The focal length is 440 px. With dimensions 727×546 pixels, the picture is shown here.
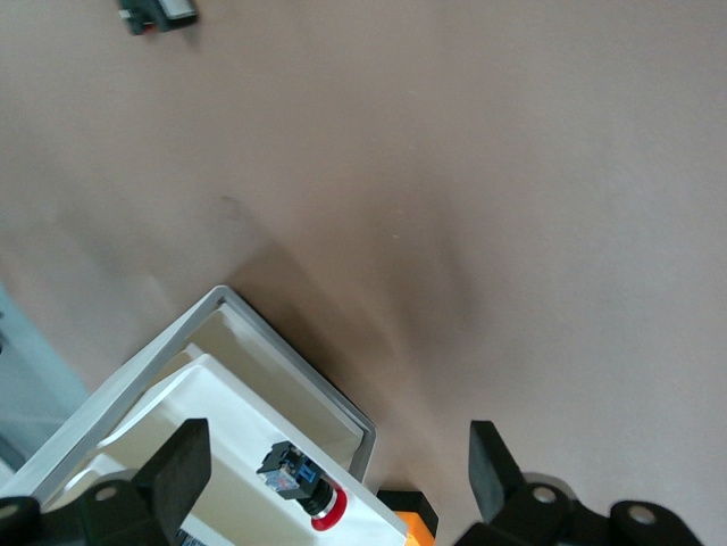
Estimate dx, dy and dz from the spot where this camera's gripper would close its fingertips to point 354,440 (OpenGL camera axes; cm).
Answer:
(-0.5, -14.9, -40.7)

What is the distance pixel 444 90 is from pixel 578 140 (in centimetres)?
10.3

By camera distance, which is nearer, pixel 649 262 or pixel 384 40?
pixel 384 40

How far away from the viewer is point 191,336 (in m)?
0.460

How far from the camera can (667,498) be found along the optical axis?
19.20 inches

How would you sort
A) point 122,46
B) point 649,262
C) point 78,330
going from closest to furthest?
point 649,262 → point 122,46 → point 78,330

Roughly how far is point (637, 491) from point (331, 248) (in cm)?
44.3

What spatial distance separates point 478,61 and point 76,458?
0.416 m

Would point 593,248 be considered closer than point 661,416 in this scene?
Yes

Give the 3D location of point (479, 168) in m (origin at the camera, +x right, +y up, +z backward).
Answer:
(0.089, 0.086, -0.348)

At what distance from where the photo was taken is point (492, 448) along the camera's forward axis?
12.7 cm

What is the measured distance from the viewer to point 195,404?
0.379 meters

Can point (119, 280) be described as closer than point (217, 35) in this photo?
No

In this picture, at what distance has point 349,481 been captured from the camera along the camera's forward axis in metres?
0.377

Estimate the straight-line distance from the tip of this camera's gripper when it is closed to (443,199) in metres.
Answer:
0.256

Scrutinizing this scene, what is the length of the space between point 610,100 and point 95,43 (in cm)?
43.2

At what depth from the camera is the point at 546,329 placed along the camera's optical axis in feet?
1.354

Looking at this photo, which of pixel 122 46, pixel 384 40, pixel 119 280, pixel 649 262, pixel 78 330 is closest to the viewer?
pixel 384 40

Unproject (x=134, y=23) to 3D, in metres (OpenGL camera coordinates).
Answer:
(-0.188, 0.206, -0.354)

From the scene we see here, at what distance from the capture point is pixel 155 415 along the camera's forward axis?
396 millimetres

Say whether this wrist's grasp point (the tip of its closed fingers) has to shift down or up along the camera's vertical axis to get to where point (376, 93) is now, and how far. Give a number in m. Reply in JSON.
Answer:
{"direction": "up", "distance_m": 0.205}

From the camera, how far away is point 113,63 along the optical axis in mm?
400

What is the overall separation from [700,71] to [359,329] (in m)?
0.359

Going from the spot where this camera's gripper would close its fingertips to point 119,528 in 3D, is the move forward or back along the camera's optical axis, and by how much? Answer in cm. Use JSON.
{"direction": "back", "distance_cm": 7.2}

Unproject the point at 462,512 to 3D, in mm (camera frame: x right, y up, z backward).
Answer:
(139, -340, -634)

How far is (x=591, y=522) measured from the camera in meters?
0.101

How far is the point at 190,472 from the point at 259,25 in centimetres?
32.9
